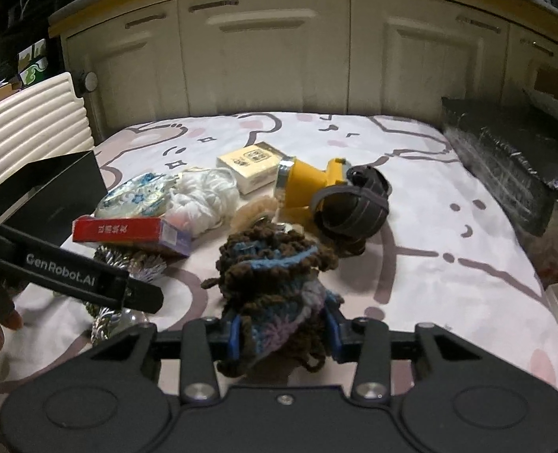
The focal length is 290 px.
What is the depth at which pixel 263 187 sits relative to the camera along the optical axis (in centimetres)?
33.0

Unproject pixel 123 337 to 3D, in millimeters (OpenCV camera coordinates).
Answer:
(-48, 34, 77)

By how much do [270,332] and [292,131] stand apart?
1.414 ft

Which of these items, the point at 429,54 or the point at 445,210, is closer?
the point at 445,210

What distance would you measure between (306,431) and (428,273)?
0.684 feet

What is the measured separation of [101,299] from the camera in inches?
5.34

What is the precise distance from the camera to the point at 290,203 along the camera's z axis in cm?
25.7

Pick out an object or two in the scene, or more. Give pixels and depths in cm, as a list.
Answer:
- patterned sheet (439,237): 25.2 cm

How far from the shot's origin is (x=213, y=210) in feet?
0.846

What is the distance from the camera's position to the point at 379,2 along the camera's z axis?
412 mm

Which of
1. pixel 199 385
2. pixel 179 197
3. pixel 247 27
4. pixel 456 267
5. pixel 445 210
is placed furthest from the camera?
pixel 247 27

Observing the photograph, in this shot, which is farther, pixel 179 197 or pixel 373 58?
pixel 373 58

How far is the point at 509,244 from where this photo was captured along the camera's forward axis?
242mm

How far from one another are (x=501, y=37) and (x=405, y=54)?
0.240 m

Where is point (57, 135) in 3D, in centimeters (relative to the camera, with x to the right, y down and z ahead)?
(-46.2, -19.2, 45.8)

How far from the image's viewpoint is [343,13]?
442 millimetres

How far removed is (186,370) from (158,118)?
0.698 metres

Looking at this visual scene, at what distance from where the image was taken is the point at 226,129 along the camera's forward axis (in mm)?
513
